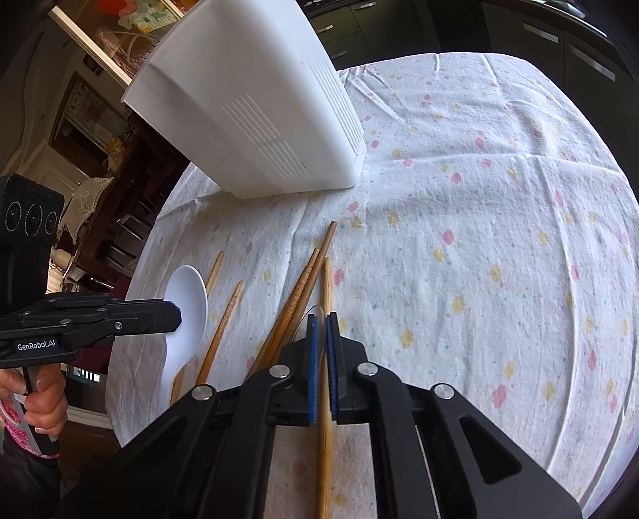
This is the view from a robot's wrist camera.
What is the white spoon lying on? The patterned tablecloth
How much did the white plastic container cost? Can't tell from the photo
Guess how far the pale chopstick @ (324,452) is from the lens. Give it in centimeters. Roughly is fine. 10 centimetres
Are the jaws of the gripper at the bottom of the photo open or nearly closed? The gripper is nearly closed, with only a narrow gap between its jaws.
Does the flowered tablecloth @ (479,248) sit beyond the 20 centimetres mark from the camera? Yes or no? No
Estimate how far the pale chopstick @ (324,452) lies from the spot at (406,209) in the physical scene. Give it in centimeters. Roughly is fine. 15 centimetres
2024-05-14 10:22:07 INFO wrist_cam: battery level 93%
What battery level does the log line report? The log line reports a battery level of 93%.
